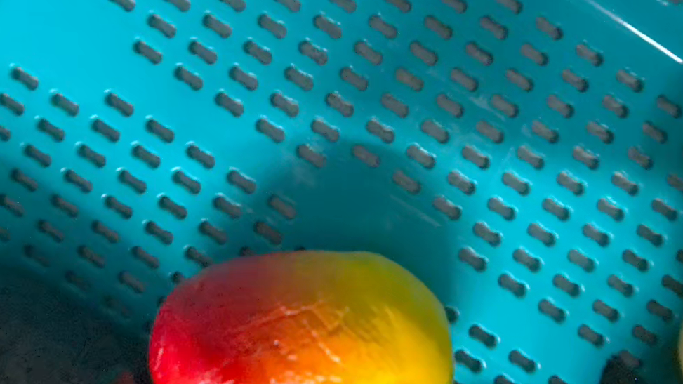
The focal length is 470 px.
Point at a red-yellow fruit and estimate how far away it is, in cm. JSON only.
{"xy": [301, 352], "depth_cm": 10.9}
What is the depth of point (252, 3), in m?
0.15
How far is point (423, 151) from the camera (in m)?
0.15
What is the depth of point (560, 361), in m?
0.15
